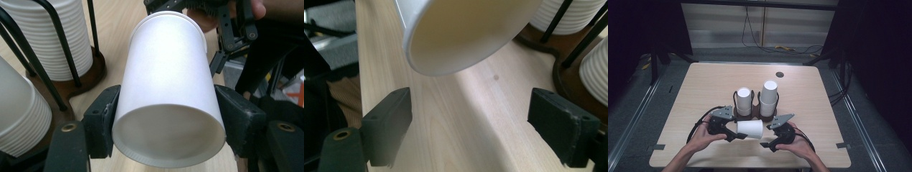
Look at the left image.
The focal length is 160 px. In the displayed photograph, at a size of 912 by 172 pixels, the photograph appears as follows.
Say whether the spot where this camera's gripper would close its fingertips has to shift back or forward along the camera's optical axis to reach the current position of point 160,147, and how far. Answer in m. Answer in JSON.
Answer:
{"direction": "back", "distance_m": 0.035}

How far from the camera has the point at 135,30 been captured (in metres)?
0.114

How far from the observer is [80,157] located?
4.9 centimetres

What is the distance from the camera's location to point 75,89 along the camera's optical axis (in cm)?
20.7

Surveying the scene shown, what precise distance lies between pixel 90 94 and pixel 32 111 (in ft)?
0.271

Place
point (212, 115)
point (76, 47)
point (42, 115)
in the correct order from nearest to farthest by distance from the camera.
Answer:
point (212, 115) < point (42, 115) < point (76, 47)

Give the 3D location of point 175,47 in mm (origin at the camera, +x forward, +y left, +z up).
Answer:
(81, -12, 21)

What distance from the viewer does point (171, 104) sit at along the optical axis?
6.0 cm

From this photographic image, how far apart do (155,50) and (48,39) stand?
13.9cm

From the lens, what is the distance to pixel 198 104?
0.063 meters

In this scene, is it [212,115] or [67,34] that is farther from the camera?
[67,34]

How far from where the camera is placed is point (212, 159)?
0.185 m

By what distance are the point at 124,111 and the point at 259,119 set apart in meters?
0.056

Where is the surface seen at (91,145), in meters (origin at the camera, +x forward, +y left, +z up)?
(0.070, 0.027, -0.027)

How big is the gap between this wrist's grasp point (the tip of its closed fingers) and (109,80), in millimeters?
147

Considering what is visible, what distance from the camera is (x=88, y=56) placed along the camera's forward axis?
0.718ft

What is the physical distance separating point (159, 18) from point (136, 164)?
0.150 metres

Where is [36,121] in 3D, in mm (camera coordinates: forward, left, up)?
(148, 111, -35)

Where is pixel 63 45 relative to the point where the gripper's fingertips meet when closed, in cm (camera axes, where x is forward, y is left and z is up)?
(4.2, 9.9, 4.8)

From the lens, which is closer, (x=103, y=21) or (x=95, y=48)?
(x=95, y=48)

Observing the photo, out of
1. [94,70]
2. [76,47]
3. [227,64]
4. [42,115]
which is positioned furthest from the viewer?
[227,64]

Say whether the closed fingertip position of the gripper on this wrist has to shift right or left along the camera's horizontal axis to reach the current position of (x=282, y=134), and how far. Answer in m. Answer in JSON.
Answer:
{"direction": "right", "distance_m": 0.038}

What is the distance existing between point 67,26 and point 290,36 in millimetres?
402

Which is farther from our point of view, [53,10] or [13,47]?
[13,47]

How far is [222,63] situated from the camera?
0.166 meters

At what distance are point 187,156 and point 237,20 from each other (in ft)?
0.521

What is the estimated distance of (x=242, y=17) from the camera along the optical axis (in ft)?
0.513
